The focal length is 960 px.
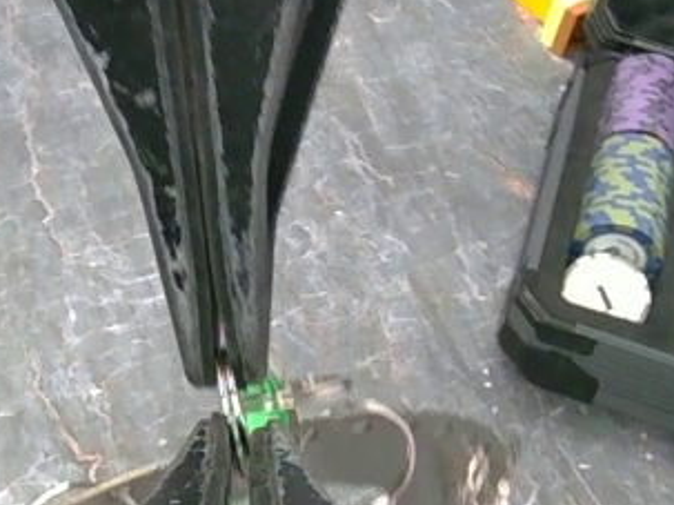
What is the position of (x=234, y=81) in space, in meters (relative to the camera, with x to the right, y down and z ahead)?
(-0.014, -0.023, 0.130)

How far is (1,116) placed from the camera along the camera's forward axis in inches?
20.47

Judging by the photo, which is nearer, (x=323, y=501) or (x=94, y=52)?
(x=323, y=501)

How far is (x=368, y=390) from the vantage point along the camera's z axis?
1.444ft

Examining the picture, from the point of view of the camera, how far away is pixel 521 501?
0.414m

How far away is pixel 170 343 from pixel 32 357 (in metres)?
0.063

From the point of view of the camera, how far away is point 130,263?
0.467m

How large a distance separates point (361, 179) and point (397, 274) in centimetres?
6.7

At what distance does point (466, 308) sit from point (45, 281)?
205 millimetres

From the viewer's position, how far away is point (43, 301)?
0.445 m

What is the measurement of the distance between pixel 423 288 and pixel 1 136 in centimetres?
23.9

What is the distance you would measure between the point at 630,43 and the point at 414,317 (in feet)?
0.658

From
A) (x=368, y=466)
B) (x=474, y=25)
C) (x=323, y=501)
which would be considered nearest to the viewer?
(x=323, y=501)

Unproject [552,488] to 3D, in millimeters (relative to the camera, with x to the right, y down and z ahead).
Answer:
(93, 103, 421)

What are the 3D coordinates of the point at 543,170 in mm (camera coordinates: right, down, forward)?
(103, -41, 504)

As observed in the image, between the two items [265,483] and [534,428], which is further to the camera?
[534,428]

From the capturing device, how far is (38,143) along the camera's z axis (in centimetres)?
51.1

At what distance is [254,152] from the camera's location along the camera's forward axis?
13.5 cm

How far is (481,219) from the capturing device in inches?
20.49

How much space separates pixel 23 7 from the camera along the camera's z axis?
0.581 metres

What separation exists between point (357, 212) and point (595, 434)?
0.164 m

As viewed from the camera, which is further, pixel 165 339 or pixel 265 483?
pixel 165 339

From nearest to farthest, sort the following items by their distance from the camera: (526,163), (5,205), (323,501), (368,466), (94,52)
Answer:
(323,501)
(94,52)
(368,466)
(5,205)
(526,163)
